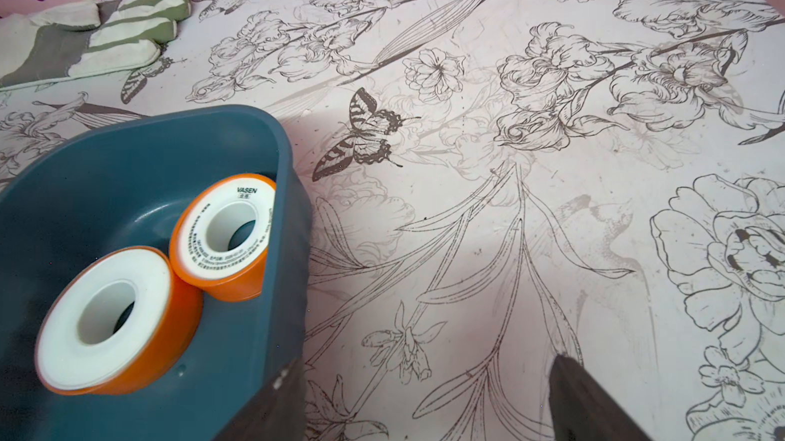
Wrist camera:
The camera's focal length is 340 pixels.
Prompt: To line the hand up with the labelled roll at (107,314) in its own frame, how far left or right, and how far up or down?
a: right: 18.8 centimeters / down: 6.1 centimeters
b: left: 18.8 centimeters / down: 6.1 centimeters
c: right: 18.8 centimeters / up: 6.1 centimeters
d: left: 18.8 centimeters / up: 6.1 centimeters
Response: b

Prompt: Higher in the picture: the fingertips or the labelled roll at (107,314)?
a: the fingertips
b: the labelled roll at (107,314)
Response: b

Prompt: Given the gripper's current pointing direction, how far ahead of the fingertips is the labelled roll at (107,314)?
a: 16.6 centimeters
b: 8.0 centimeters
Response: b

